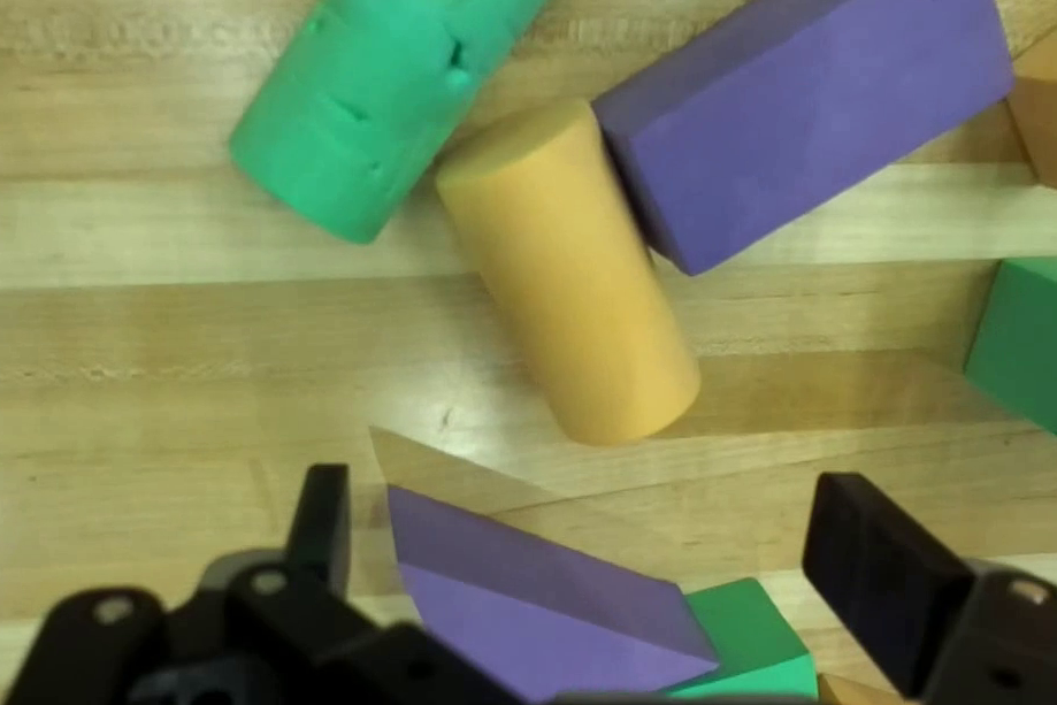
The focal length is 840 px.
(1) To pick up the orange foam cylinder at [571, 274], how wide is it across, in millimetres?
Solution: 35 mm.
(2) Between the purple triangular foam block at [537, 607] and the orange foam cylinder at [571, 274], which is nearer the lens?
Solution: The orange foam cylinder.
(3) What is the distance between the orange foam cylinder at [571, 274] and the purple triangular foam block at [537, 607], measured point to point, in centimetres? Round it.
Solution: 10 cm.
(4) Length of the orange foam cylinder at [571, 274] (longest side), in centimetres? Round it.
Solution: 8 cm.
